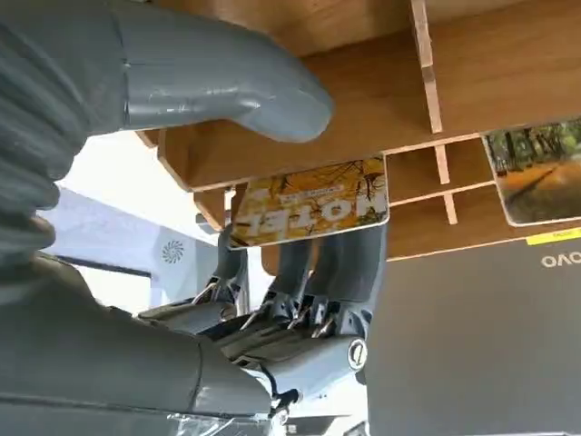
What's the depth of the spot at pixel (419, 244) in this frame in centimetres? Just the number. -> 17.0
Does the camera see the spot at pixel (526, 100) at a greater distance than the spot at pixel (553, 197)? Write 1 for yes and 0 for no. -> 1
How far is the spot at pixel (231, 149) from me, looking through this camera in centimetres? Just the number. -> 15.8
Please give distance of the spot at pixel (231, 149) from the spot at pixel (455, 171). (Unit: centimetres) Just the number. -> 8.8
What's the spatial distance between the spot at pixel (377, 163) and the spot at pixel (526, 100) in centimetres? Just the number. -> 4.9
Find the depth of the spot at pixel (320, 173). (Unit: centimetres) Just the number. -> 14.1
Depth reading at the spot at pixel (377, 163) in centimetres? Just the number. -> 13.4
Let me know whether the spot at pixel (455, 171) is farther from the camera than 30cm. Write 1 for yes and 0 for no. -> 0
